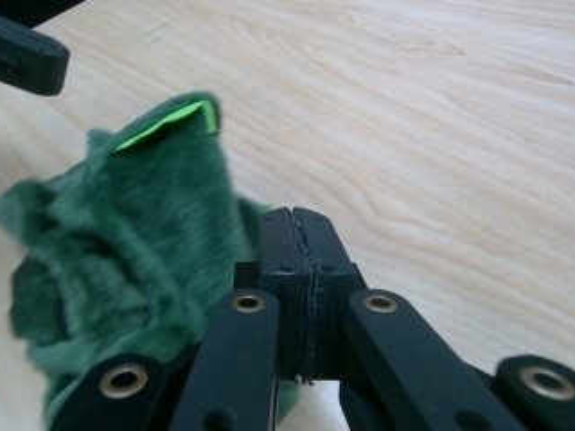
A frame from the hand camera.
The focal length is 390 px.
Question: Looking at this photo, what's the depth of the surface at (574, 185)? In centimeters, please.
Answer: 21.5 centimeters

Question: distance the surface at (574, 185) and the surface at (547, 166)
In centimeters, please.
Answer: 1.7 centimeters

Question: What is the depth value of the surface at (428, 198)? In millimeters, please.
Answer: 220 millimeters

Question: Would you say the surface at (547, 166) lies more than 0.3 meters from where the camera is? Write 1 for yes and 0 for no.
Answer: 0

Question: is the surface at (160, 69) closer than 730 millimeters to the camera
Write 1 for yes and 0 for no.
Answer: 1

